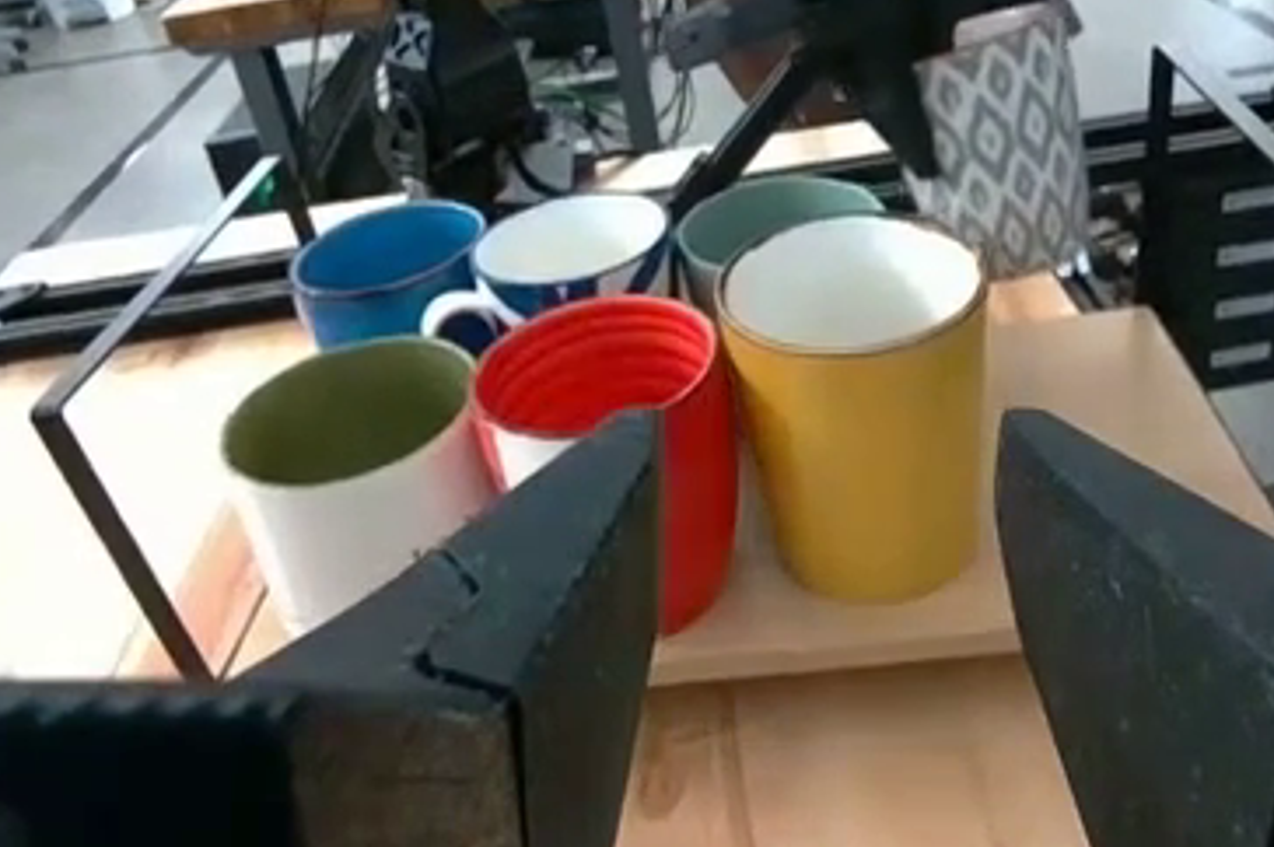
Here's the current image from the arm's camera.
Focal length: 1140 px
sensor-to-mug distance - 47.1 cm.
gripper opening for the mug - 6.3 cm.
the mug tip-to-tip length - 11.2 cm.
